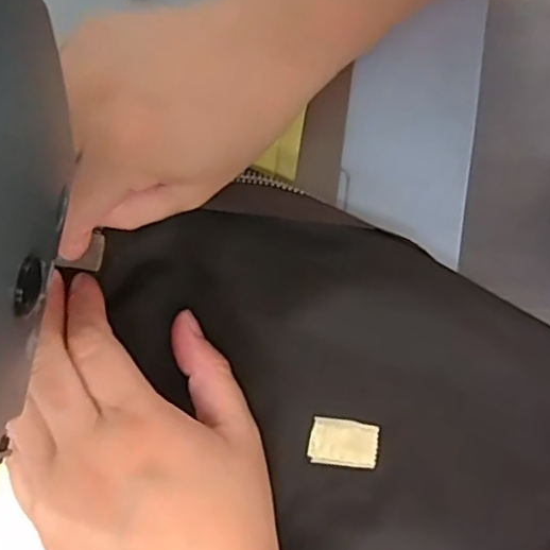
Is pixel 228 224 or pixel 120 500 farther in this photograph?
pixel 228 224

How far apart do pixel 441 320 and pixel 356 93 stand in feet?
0.345

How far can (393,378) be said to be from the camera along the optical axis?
0.259 metres

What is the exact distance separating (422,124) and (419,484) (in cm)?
15.1

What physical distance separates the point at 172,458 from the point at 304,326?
2.76 inches

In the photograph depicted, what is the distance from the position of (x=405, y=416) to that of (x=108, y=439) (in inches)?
4.47

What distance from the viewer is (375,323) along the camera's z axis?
257mm

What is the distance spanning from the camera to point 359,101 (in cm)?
28.7

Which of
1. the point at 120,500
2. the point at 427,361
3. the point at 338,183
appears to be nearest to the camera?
the point at 120,500

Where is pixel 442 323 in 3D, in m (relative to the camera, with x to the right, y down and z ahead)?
(0.063, 0.018, 0.256)

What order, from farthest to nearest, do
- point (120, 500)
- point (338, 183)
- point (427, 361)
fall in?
point (338, 183)
point (427, 361)
point (120, 500)

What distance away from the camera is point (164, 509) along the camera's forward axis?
0.220 metres

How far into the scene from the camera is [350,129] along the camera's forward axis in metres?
0.289

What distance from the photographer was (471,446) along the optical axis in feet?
0.846

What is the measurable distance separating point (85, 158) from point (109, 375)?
3.02 inches

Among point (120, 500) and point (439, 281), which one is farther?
point (439, 281)

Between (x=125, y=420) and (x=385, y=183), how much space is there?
150 millimetres

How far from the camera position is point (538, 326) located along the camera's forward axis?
0.257 meters

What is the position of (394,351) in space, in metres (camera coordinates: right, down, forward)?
(0.045, 0.029, 0.256)

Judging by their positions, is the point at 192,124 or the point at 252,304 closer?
the point at 192,124

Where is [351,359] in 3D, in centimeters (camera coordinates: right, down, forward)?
(2.9, 3.2, 25.9)

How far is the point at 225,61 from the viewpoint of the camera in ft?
0.737

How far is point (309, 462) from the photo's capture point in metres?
0.261
